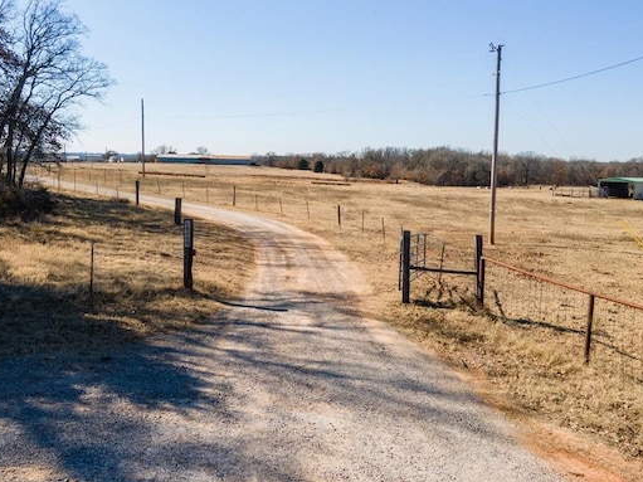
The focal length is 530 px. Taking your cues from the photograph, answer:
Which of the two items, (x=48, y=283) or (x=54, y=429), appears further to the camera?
(x=48, y=283)

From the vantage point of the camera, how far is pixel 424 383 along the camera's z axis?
801 cm

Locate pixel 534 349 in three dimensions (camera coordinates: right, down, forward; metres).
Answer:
(3.86, 1.96, 9.58)

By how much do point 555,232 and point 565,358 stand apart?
95.0 ft

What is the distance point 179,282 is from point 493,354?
8051 millimetres

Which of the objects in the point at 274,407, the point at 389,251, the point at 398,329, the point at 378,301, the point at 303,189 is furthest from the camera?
the point at 303,189

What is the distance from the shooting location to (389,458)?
18.7 ft

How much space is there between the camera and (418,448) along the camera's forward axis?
5.93m

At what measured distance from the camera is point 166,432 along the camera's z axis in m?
6.14

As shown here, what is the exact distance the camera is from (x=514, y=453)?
233 inches

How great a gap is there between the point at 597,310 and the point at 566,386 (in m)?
7.28

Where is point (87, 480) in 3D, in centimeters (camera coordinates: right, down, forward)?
(-215, 220, 512)

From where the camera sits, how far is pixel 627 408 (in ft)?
23.9

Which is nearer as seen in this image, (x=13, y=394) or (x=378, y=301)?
(x=13, y=394)

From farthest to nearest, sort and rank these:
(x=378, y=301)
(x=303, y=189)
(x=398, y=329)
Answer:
(x=303, y=189), (x=378, y=301), (x=398, y=329)

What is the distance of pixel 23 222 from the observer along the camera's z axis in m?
24.5

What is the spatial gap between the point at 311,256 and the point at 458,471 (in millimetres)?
15171

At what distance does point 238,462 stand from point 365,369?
3361mm

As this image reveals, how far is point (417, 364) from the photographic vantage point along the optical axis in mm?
8868

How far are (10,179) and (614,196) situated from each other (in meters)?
77.4

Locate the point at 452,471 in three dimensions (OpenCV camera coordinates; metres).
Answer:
(1.34, 2.34, 5.46)

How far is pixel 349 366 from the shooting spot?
28.1 feet

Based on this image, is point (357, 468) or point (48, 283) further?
point (48, 283)
